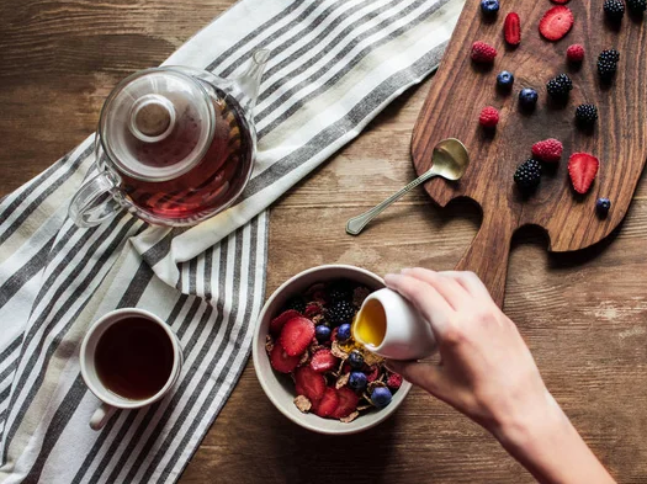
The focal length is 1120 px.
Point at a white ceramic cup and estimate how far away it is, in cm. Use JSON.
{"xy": [100, 387], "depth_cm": 95.1}
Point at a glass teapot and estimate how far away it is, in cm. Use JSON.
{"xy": [173, 145], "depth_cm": 88.7}
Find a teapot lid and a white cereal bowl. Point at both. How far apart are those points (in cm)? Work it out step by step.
Teapot lid: pixel (157, 125), depth ~ 88.1 cm
White cereal bowl: pixel (284, 382), depth ~ 97.6 cm
Difference in the image plane ~ 23.4 cm
Depth difference = 97.6 - 88.1 = 9.5 cm
Straight-line distance = sqrt(difference in the image plane**2 + depth difference**2) = sqrt(23.4**2 + 9.5**2) = 25.3 cm
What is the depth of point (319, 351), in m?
0.967
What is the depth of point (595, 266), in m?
1.021
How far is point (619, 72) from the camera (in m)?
1.023
